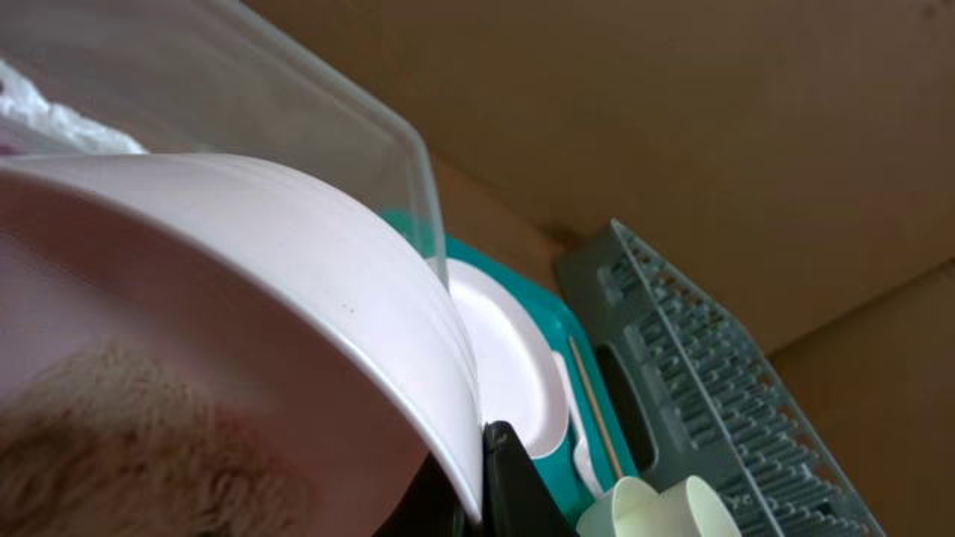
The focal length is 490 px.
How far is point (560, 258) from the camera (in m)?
0.69
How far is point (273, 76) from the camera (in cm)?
33.3
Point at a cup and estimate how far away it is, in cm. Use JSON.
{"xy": [684, 512], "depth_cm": 33.5}
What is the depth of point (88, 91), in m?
0.31
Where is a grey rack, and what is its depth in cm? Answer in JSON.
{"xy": [714, 424], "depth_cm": 46.7}
